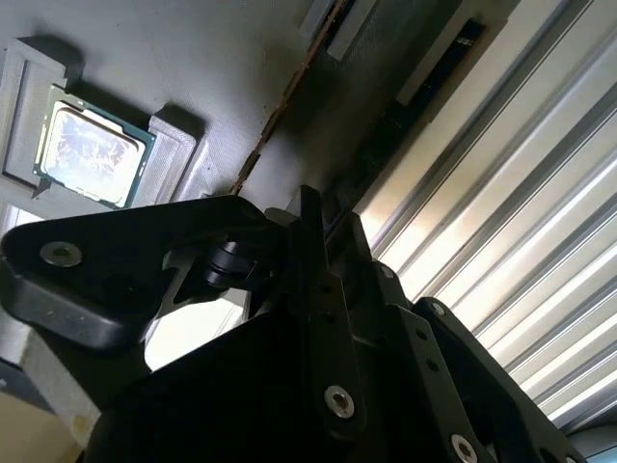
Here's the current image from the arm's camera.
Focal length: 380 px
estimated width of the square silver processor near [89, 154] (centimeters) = 4
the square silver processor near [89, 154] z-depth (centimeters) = 14
